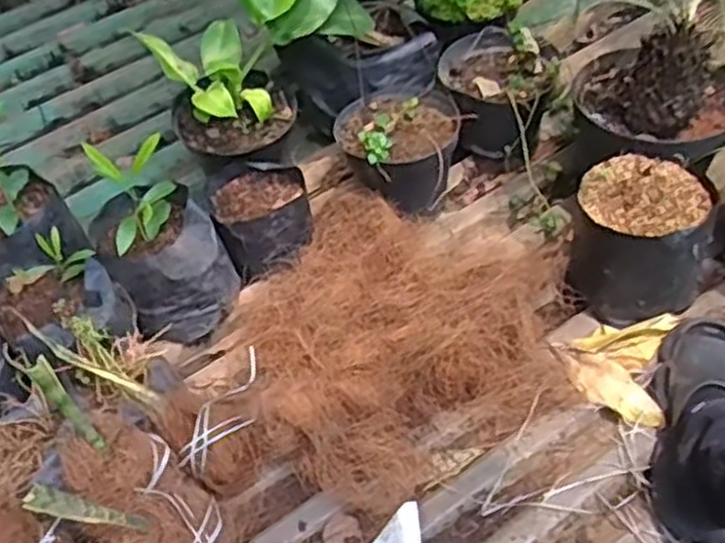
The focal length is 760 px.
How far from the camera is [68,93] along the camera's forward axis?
1384 millimetres

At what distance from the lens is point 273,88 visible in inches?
44.43

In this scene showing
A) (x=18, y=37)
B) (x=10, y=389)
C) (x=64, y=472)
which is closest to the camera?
(x=64, y=472)

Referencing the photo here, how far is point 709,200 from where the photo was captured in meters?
0.91

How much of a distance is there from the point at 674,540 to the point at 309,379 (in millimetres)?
438

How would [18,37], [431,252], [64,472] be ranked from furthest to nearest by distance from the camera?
[18,37], [431,252], [64,472]

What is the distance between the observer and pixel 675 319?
935 mm

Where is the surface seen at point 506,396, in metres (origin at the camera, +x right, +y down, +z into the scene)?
(0.168, 0.151, 0.881)

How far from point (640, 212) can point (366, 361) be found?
364mm

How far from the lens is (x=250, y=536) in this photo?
812 mm

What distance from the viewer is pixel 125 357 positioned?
86.7 centimetres

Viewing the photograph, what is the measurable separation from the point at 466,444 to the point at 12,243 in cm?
61.7

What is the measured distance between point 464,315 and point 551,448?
0.19 m

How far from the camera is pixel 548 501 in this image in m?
0.82

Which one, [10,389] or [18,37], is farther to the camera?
[18,37]

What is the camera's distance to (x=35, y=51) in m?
1.49

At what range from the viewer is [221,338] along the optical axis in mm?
1012

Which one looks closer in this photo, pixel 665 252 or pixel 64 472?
pixel 64 472

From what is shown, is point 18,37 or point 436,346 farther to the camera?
point 18,37

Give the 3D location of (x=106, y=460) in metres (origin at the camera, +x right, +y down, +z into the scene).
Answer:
(-0.263, 0.199, 0.765)

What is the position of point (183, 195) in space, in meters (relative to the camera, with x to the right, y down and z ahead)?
(-0.225, -0.088, 0.986)

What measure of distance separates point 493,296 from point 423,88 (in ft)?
1.20

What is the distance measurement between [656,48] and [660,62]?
0.02m
